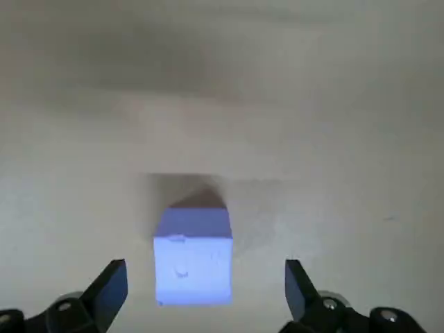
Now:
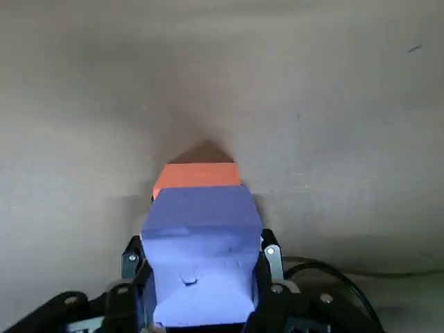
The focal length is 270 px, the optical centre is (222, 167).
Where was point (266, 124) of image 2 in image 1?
[265, 261]
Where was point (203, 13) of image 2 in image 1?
[226, 175]
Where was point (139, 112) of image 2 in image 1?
hidden
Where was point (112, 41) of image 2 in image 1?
[146, 185]
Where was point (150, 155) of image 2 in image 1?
hidden
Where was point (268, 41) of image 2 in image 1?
[274, 201]
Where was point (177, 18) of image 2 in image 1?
[204, 176]
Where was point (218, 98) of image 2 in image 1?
hidden
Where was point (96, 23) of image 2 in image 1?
[136, 171]
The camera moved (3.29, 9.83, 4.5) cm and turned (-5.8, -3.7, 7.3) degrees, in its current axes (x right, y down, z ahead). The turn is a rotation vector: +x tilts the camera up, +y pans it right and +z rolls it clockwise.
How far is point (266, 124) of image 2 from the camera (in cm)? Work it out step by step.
In image 1: (265, 261)
Lens distortion: small
Without the rotation = (265, 261) rotated by (5.8, 3.7, -7.3) degrees = (291, 225)
Parallax in y = 225 − 124 = 101 px
Pixels from centre = 225 − 167 = 58 px
Depth = (focal length × move down − pixels from centre × move ahead) / parallax = (270 × 9.83 − 58 × 4.5) / 101 = (2654.1 − 261) / 101 = 2393.1 / 101 = 23.7 cm
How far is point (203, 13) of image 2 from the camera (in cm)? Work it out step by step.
In image 1: (226, 175)
Lens distortion: small
Without the rotation = (226, 175) rotated by (5.8, 3.7, -7.3) degrees = (243, 146)
Parallax in y = 146 − 13 = 133 px
Pixels from centre = 146 − 167 = -21 px
Depth = (focal length × move down − pixels from centre × move ahead) / parallax = (270 × 9.83 − (-21) × 4.5) / 133 = (2654.1 − (-94.5)) / 133 = 2748.6 / 133 = 20.7 cm
